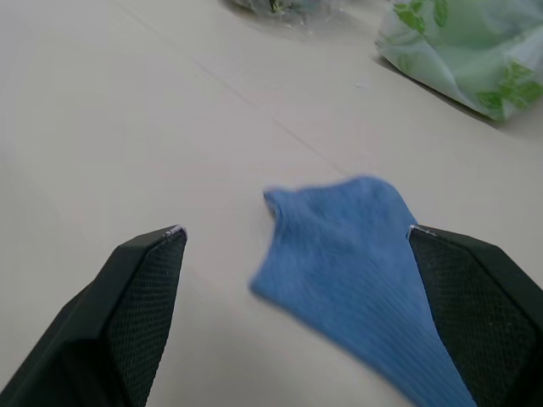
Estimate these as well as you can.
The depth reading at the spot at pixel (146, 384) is 7.1 centimeters.
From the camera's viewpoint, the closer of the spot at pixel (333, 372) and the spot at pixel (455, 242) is the spot at pixel (455, 242).
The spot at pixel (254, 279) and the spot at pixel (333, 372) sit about 4.7 centimeters from each other.
